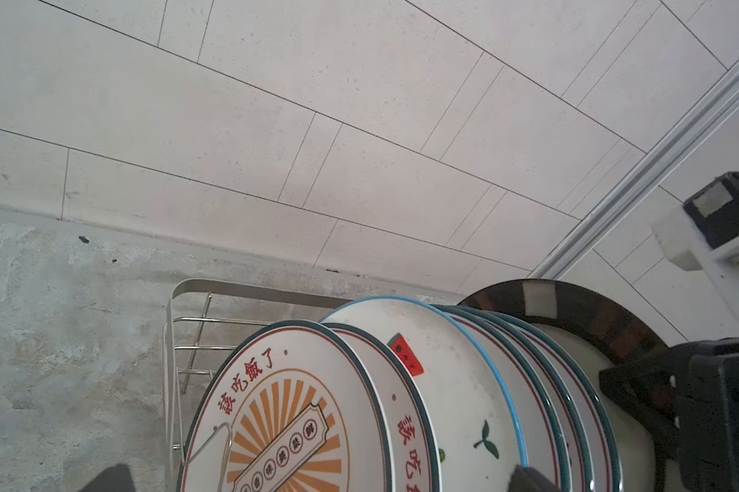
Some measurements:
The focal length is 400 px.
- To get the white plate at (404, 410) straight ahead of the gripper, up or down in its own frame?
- Down.
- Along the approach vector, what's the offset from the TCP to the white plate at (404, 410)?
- 104 mm.
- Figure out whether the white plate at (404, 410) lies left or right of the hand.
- Right.
